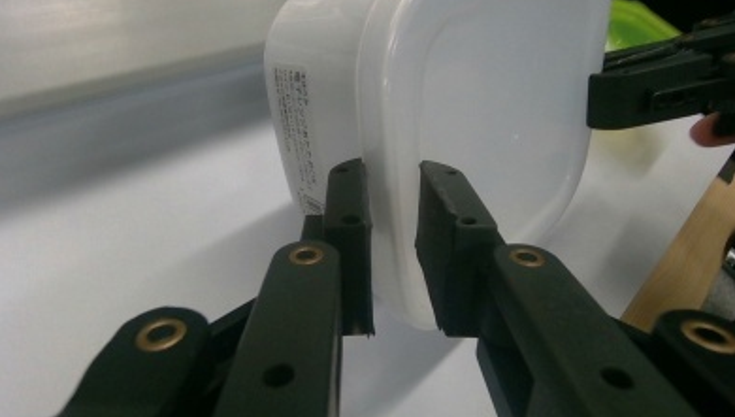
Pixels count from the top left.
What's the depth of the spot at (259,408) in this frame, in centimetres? Somewhere near 4.5 centimetres.
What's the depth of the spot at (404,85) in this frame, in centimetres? Somewhere near 10.3 centimetres.
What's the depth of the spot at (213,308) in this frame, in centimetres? Somewhere near 16.0 centimetres.
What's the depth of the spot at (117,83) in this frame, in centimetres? Somewhere near 18.8 centimetres.
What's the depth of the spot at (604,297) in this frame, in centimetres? Somewhere near 23.5 centimetres.
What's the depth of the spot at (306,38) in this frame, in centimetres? Somewhere near 12.7 centimetres.
